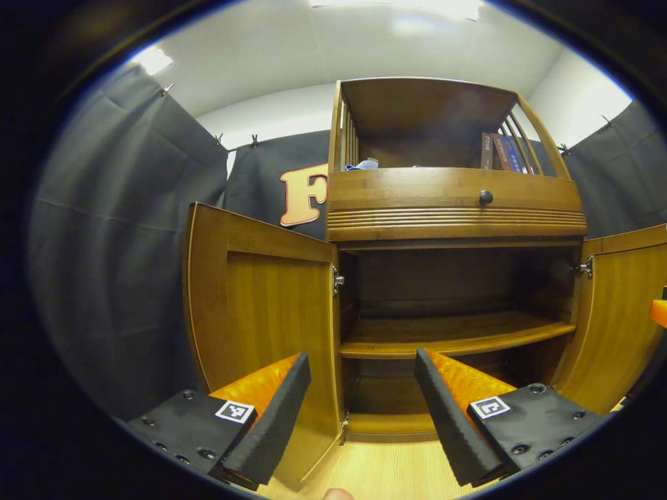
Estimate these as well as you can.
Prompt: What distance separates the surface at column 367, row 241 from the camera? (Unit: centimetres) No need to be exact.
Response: Somewhere near 35 cm.

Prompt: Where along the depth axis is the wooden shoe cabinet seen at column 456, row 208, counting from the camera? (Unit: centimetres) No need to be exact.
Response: Roughly 32 cm.

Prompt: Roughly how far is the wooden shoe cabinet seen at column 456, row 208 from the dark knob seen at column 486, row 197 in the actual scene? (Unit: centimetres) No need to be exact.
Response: roughly 6 cm

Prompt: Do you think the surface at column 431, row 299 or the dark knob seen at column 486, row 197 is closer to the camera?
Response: Should be the dark knob seen at column 486, row 197.

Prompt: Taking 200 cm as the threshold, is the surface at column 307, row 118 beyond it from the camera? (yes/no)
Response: no

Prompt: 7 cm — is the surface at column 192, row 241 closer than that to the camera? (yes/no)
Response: no

